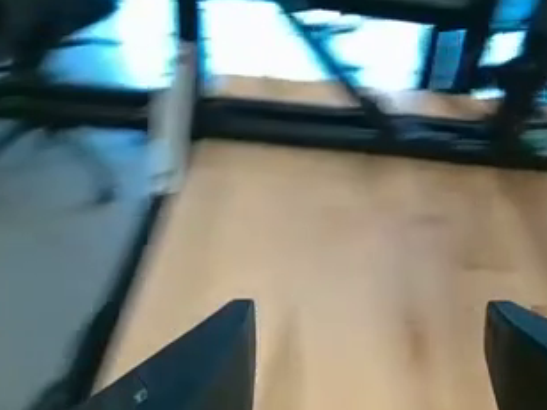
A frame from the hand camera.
[INFO] distance from camera to the spot at (164, 206): 22.5 inches
[INFO] distance camera to the spot at (109, 359): 16.5 inches
[INFO] estimated depth of the spot at (489, 220): 22.8 inches
